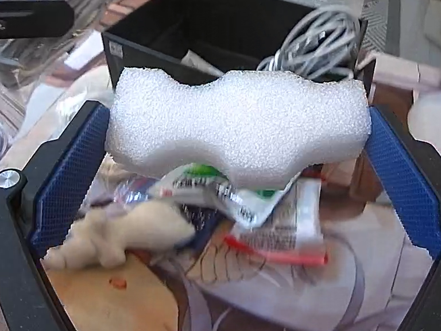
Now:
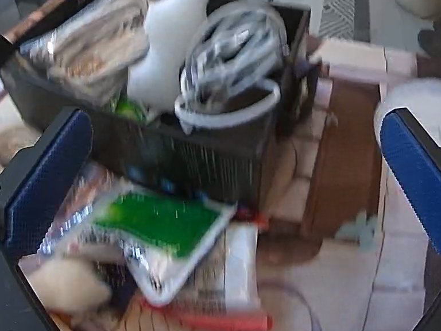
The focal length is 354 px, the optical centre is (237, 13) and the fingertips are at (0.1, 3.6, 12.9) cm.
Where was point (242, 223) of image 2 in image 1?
[308, 179]
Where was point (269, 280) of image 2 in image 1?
[325, 228]
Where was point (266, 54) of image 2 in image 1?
[339, 48]
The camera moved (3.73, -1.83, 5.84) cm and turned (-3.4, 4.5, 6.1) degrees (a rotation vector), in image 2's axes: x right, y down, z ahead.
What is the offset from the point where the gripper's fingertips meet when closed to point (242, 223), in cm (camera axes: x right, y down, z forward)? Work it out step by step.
Same point in image 1: (308, 179)
Lens distortion: too large to triangulate
Depth ≈ 15.7 cm
Right of the camera ≈ 0.2 cm
Down from the camera ≈ 10.7 cm
Offset = (right, down, depth) − fingertips = (0.2, 10.7, 15.7) − (0.1, 3.6, 12.9) = (0.1, 7.1, 2.8) cm
Between the fingers? no
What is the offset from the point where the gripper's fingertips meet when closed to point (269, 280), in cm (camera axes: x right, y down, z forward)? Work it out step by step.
Same point in image 1: (325, 228)
Lens distortion: too large to triangulate
Depth ≈ 14.7 cm
Right of the camera ≈ 1.6 cm
Down from the camera ≈ 14.0 cm
Offset = (right, down, depth) − fingertips = (1.6, 14.0, 14.7) − (0.1, 3.6, 12.9) = (1.5, 10.4, 1.8) cm
Between the fingers? no
